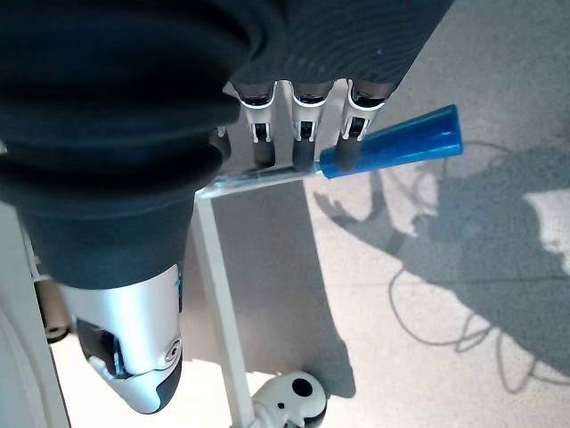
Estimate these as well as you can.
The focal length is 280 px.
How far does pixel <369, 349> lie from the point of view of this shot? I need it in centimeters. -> Close to 51 centimeters.
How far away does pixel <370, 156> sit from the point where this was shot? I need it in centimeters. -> 19 centimeters from the camera.
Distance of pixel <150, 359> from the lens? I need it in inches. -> It's about 3 inches away.
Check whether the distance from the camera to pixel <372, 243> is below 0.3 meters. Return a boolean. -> False
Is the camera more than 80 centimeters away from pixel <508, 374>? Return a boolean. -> False
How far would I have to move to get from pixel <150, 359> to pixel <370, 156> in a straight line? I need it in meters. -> About 0.17 meters, straight-line.
